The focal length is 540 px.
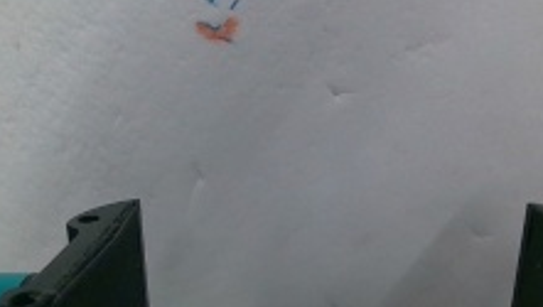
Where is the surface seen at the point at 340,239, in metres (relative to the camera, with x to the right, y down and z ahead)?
(0.016, 0.020, 0.123)

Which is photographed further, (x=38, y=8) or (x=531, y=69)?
(x=38, y=8)

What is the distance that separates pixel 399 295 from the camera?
12.1 centimetres

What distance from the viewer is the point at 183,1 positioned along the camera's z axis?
12.7cm

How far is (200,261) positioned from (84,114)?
4.6 cm

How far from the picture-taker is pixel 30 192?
13.7cm

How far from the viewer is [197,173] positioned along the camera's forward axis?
128mm

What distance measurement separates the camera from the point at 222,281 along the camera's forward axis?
0.128 metres

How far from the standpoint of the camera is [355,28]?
0.120m

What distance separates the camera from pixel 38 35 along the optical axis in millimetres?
134

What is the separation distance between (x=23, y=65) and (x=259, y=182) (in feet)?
0.216

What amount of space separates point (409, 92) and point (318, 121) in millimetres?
21

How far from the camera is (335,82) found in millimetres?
121

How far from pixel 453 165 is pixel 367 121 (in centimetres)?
2.1

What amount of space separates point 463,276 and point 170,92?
8.0cm

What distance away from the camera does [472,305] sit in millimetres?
117

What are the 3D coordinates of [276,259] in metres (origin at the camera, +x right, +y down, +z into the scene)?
(0.001, 0.025, 0.125)

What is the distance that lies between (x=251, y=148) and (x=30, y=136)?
0.057 metres

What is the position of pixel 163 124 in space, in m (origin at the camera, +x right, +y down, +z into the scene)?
(-0.026, -0.007, 0.129)
